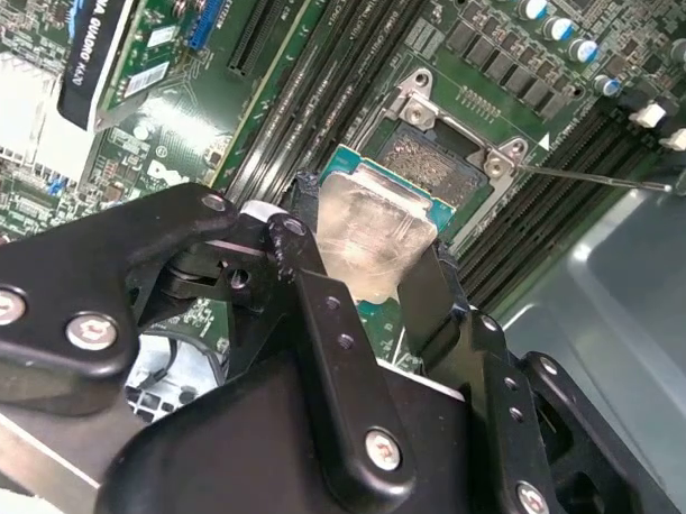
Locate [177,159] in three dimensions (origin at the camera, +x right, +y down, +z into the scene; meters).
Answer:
(-0.076, -0.045, 0.204)

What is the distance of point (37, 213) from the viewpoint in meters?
0.22

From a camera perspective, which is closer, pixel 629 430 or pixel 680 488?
pixel 680 488

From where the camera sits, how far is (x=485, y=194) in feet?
0.71

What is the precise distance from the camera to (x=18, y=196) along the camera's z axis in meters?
0.21

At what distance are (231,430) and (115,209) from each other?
0.05 m

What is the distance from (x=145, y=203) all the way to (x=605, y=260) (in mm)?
212

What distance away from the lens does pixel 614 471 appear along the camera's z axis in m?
0.09

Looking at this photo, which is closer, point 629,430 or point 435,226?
point 435,226

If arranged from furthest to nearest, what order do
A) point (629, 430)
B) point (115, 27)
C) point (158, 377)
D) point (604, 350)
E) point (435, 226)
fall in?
point (158, 377), point (604, 350), point (629, 430), point (435, 226), point (115, 27)

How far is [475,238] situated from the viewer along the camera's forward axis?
0.756 feet

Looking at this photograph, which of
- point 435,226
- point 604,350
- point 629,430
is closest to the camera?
point 435,226

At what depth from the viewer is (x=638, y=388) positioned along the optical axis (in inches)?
6.86

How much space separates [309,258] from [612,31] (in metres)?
0.17

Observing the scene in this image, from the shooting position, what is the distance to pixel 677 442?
15.4 cm

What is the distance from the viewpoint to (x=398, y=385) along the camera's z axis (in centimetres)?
8.5

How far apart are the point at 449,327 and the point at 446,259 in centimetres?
2.9

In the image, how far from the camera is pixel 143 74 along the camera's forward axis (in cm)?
13.6

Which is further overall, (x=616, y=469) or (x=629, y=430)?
(x=629, y=430)

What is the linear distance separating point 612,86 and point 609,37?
0.064 feet

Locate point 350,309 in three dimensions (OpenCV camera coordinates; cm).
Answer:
(0.2, 1.0, 8.8)

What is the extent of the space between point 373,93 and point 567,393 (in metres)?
0.14

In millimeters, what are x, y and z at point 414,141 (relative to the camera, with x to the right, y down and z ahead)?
(32, -51, 200)
